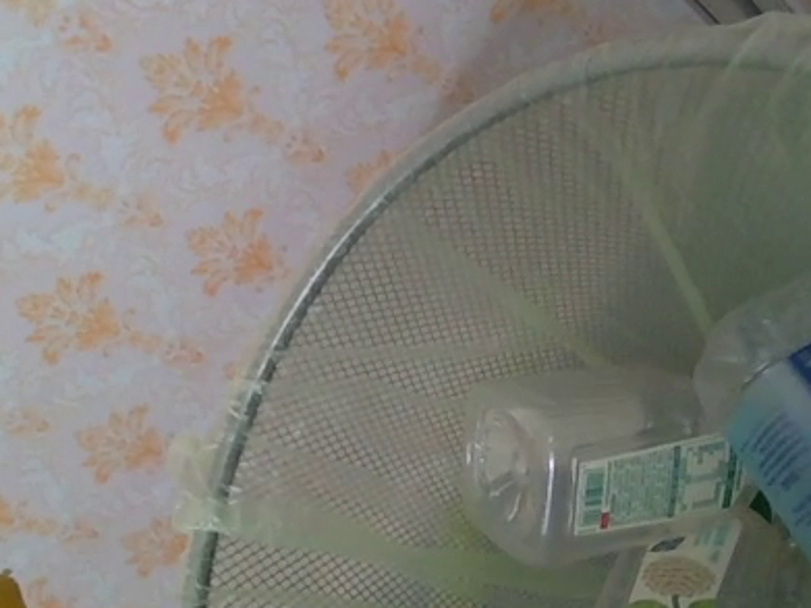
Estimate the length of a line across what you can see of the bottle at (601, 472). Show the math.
Physical span ≈ 6.9 cm
Endpoints: (582, 369), (616, 548)
Apparent span = √((616 - 582)² + (548 - 369)²) = 182 px
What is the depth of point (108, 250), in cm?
42.6
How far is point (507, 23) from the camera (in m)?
0.455
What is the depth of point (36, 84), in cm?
36.9
